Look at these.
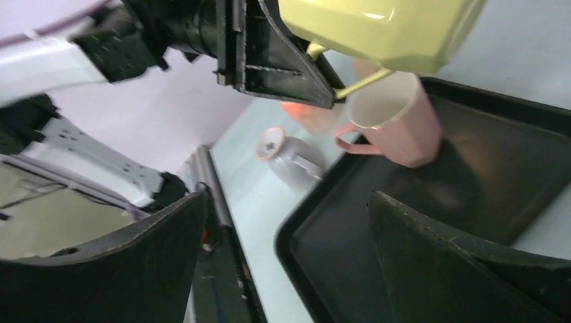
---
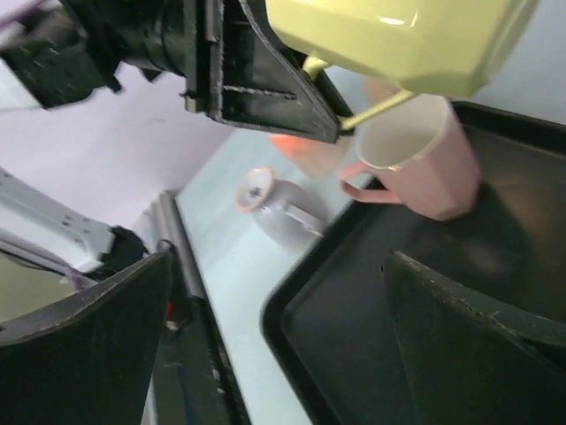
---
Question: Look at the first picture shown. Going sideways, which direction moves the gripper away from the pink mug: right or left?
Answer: Left

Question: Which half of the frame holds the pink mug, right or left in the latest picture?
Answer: Right

